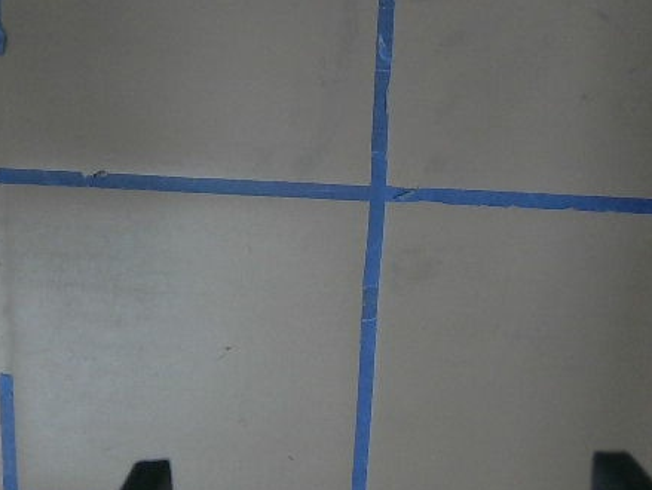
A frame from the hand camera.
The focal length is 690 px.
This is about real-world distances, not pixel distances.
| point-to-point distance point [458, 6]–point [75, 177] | 10.4 inches. |
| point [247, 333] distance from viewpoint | 18.3 inches. |
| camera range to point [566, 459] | 18.7 inches. |
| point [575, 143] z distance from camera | 16.9 inches. |
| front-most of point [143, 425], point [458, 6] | Point [458, 6]. |
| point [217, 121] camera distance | 17.1 inches. |
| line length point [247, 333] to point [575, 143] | 9.6 inches. |
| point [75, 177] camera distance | 17.5 inches. |
